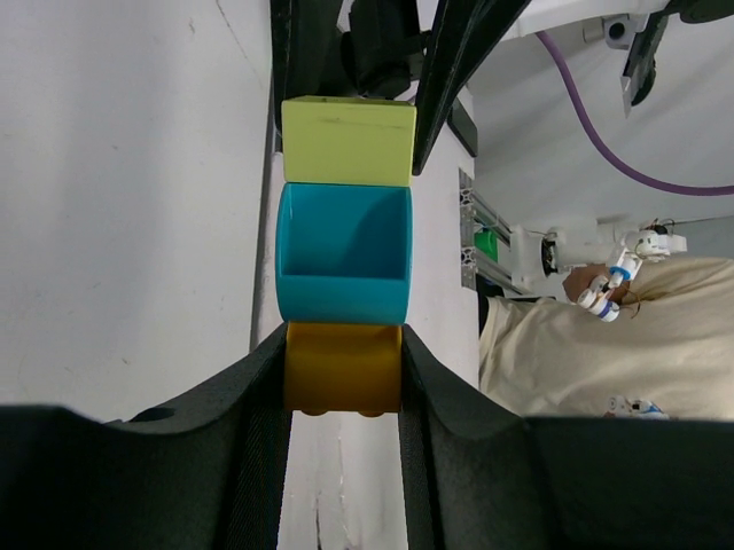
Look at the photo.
As for pixel <203, 83> and pixel <678, 382>, the farther away is pixel <678, 382>.
The distance between the lens and pixel <252, 468> is 0.085 m.
Pixel <203, 83> and pixel <252, 468> are 0.368 m apart.
In the real scene, pixel <678, 382> and pixel <642, 139> are separated by 0.827 m, point to point.
The depth of pixel <531, 178> is 1.653 m.
The segment joining pixel <607, 114> and pixel <531, 178> has a length of 0.420 m.
